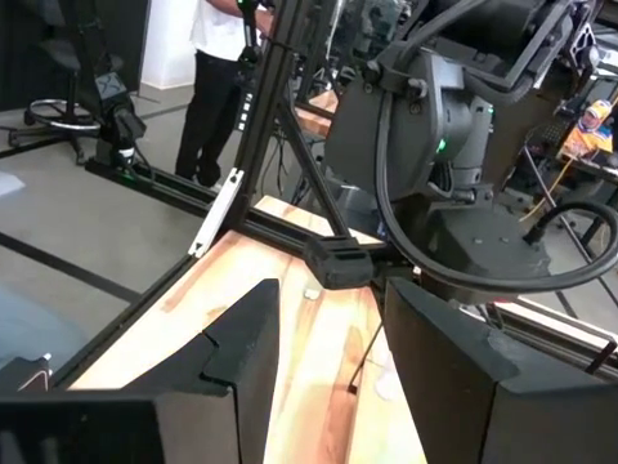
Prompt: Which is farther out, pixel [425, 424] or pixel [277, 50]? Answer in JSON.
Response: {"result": "pixel [277, 50]"}

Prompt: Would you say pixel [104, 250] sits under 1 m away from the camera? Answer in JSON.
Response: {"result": false}

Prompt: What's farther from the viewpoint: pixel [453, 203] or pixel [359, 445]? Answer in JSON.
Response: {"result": "pixel [359, 445]"}

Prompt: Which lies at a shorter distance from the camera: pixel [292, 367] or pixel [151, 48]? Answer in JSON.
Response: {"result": "pixel [292, 367]"}

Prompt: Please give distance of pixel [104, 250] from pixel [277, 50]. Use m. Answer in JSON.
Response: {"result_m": 1.636}

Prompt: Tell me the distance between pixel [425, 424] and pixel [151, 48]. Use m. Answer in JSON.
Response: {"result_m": 4.228}

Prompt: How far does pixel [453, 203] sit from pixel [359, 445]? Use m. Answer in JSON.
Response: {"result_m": 0.227}

